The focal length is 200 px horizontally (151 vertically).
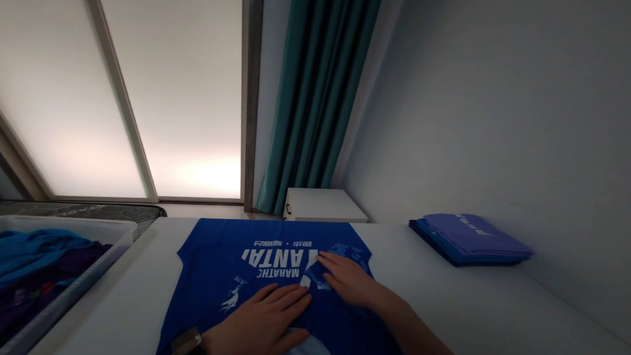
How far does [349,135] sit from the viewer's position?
1.478m

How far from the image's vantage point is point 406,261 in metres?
0.581

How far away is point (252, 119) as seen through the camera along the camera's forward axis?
1.237 metres

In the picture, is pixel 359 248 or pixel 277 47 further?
pixel 277 47

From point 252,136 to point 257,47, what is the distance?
629mm

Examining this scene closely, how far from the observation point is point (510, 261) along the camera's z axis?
0.584m

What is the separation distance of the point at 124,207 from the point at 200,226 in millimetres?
621

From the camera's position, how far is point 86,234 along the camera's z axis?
38.7 centimetres

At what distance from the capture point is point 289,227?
1.888 feet

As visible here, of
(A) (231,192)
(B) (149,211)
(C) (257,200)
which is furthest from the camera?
(A) (231,192)

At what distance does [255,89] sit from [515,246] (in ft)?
4.442

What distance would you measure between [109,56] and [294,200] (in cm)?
152.5

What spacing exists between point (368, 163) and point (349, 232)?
798 mm

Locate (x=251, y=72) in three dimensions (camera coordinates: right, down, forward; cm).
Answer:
(-36.9, -80.0, 110.2)

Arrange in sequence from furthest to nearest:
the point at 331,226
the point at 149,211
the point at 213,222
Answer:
the point at 149,211
the point at 331,226
the point at 213,222

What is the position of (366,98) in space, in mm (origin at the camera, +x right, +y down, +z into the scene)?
(302, -651, 1321)

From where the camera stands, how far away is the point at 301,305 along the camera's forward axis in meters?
0.341

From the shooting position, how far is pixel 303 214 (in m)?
1.162

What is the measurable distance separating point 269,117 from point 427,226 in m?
1.050

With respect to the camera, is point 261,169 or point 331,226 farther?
point 261,169

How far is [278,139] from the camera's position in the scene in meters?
1.241

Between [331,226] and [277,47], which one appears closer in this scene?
[331,226]

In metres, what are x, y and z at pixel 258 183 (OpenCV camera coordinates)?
(-0.441, 0.066, 1.496)
